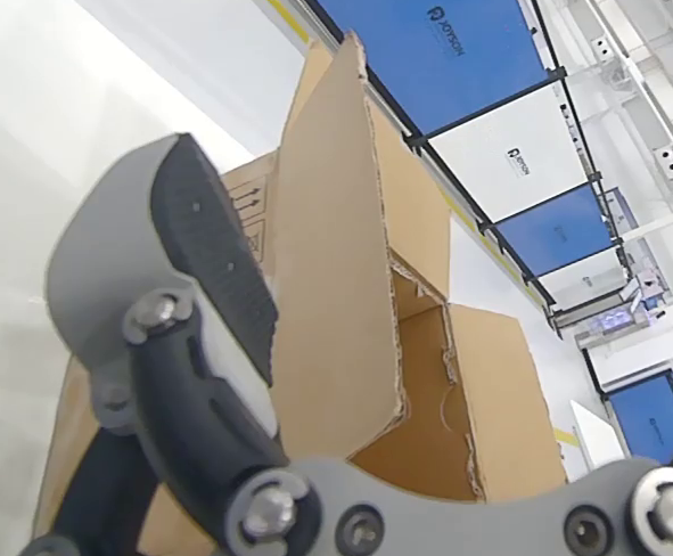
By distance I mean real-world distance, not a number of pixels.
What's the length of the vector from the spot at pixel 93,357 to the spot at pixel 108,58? 0.49 meters
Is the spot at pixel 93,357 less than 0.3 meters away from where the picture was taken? yes
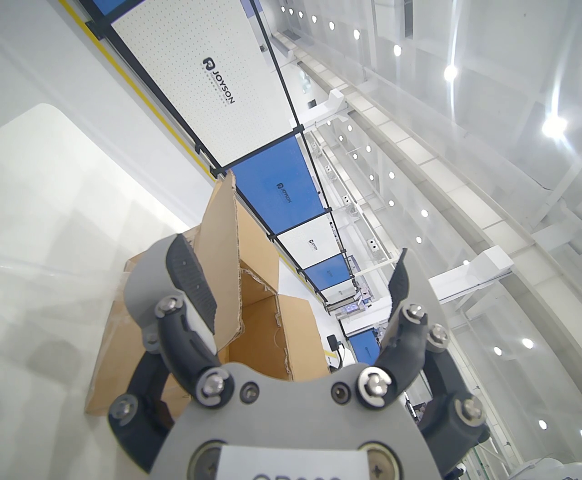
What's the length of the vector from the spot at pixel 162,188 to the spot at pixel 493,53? 9.16 meters
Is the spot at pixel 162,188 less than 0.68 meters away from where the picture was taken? no
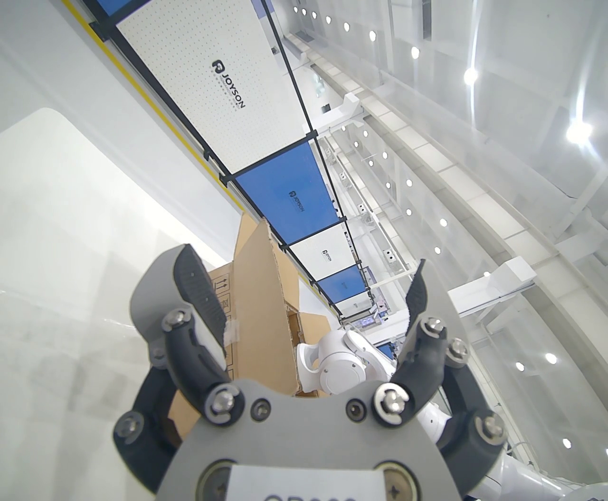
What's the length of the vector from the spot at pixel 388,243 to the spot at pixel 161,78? 9.45 meters
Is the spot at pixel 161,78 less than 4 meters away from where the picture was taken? yes
